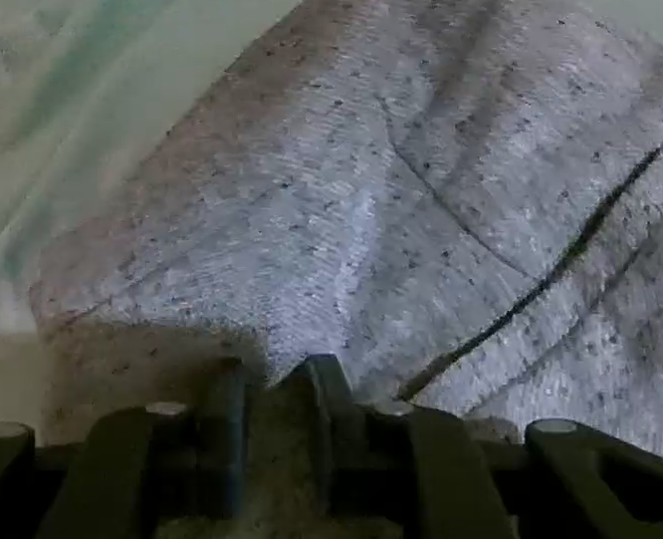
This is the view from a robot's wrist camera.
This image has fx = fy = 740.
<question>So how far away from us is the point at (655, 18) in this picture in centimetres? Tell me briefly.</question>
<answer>The point at (655, 18) sits about 25.0 centimetres away.</answer>
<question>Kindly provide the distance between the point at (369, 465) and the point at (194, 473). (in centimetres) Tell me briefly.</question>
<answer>Best guess: 2.3 centimetres.</answer>
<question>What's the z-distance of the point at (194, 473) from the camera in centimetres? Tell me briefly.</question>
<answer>Somewhere near 9.5 centimetres.</answer>
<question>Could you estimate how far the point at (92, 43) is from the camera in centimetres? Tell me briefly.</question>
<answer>34.3 centimetres or so.</answer>
